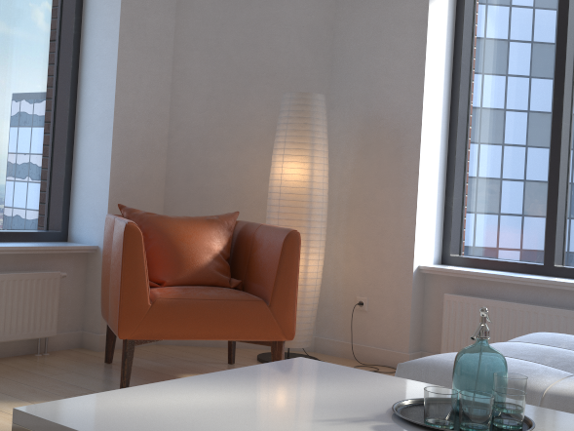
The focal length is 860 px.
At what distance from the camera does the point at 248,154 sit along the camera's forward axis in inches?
210

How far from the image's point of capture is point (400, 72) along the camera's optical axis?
201 inches

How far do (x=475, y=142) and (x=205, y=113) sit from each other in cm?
166

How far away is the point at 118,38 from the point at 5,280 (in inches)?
59.6

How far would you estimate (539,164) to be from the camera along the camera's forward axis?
5085 millimetres

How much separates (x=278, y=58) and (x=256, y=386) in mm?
3365

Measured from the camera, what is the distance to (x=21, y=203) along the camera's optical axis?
499 centimetres

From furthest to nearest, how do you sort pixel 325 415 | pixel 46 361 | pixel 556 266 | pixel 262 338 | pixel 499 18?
pixel 499 18 → pixel 556 266 → pixel 46 361 → pixel 262 338 → pixel 325 415

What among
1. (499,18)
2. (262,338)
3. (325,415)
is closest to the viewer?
(325,415)

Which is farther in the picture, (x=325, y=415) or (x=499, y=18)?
(x=499, y=18)

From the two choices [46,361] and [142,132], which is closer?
[46,361]

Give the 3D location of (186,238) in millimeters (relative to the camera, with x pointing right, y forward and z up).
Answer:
(-509, 4364, -116)

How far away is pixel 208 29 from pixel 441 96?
1476 millimetres

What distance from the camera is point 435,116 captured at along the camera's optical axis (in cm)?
514

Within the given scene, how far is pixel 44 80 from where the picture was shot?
5.05 metres

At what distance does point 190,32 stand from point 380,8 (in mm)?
1164

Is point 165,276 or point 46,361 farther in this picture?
point 46,361

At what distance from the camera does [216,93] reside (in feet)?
17.4

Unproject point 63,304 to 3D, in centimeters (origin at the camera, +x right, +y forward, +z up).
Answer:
(-128, 489, -51)

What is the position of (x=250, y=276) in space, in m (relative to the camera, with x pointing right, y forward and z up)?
(-0.18, 4.41, -0.31)

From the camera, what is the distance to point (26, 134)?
4979 mm

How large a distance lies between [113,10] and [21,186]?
116cm

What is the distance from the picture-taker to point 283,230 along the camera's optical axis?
14.0 feet
